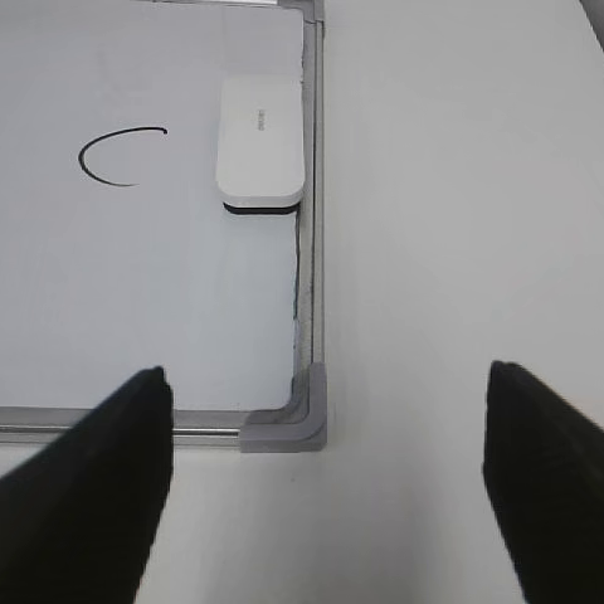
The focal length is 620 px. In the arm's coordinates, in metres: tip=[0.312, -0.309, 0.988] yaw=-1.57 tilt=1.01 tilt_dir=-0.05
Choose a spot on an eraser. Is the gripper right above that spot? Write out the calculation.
Eraser: at (261, 140)
Where the gripper would land: (286, 576)
Gap right in the picture ≈ -0.026 m
Gap up in the picture ≈ 0.290 m
Picture right, in the arm's axes = (cos(yaw), sin(yaw)) = (cos(-1.57), sin(-1.57)) = (0.001, -1.000)
Picture up, in the arm's axes = (-sin(yaw), cos(yaw)) = (1.000, 0.001)
Move = gap right · picture right + gap up · picture up = -0.026 · (0.001, -1.000) + 0.290 · (1.000, 0.001) = (0.290, 0.026) m
Goal = tip + move = (0.312, -0.309) + (0.290, 0.026) = (0.602, -0.283) m
Length of the move = √(0.290² + 0.026²) = 0.291 m
Lined up (within 0.02 m)? 0.291 ≥ 0.02, so no
